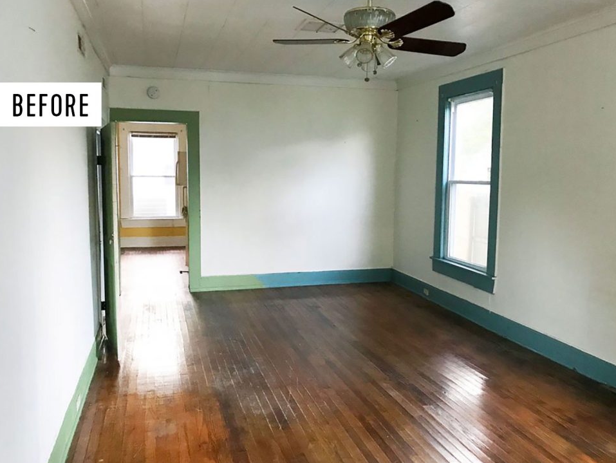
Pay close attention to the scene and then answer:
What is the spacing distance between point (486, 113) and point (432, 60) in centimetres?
81

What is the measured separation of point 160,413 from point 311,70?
14.0ft

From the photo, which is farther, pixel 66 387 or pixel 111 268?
pixel 111 268

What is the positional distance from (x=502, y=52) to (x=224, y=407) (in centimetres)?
387

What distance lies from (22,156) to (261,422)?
200 centimetres

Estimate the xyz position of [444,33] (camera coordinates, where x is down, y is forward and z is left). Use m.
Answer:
(-1.65, 4.39, -1.14)

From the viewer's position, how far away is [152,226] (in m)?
10.3

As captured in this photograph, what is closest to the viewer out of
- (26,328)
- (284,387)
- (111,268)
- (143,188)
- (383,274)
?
(26,328)

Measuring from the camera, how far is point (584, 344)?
4.01 m

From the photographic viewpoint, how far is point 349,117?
22.5 feet

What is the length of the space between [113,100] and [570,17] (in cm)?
468

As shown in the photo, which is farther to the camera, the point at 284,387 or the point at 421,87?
the point at 421,87

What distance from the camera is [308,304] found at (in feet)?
19.6

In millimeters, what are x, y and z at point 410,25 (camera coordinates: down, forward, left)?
(-1149, 2936, -571)

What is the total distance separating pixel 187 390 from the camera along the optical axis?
12.0 feet

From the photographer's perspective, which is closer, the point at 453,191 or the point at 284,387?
the point at 284,387

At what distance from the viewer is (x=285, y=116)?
660cm

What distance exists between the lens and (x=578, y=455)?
2835 mm

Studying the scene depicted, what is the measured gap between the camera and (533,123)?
4480 millimetres

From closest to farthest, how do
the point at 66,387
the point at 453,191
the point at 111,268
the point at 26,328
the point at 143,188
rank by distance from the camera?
the point at 26,328 → the point at 66,387 → the point at 111,268 → the point at 453,191 → the point at 143,188

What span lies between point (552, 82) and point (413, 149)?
2.41m

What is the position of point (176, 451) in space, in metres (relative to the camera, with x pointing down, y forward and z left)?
(1.20, 2.85, 0.72)

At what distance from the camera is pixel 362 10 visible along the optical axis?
116 inches
